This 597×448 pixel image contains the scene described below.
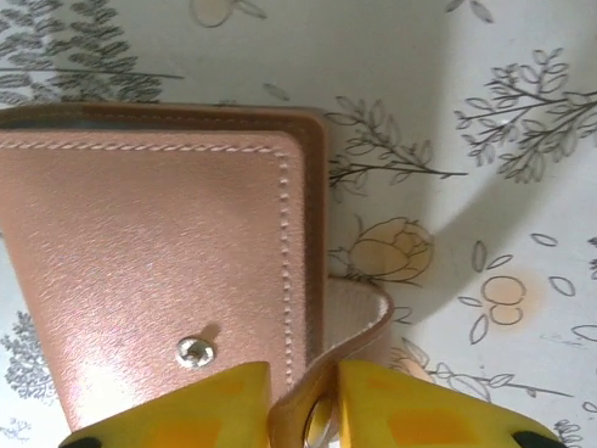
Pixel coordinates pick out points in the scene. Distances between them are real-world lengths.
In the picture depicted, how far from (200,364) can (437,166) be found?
71mm

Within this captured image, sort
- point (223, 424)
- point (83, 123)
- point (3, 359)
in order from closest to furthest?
1. point (223, 424)
2. point (83, 123)
3. point (3, 359)

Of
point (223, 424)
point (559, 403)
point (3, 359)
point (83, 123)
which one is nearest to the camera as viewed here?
point (223, 424)

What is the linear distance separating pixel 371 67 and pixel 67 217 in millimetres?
70

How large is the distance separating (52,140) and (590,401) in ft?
0.44

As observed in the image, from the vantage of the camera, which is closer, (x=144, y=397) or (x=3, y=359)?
(x=144, y=397)

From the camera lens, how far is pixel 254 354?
0.11 meters

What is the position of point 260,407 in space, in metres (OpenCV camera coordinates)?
(-0.006, 0.029, 0.077)

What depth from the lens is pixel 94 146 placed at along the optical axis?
0.09 meters

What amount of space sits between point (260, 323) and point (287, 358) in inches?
0.44

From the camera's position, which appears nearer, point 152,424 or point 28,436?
point 152,424

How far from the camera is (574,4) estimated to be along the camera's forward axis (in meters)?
0.08

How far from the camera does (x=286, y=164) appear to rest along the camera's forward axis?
8.6cm

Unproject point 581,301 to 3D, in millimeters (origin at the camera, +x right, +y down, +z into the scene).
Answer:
(62, 17, 103)

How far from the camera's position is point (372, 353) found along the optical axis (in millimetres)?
106

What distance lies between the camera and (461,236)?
0.10m

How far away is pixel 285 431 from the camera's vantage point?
0.08 m

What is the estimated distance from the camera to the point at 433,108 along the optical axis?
0.09 m

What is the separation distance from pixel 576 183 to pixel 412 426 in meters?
0.06

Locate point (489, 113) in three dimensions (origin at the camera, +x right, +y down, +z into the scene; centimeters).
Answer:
(3.7, -2.1, 9.0)

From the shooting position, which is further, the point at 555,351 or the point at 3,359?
the point at 3,359

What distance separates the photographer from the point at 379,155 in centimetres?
9.9

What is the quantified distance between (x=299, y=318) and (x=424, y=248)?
32 millimetres
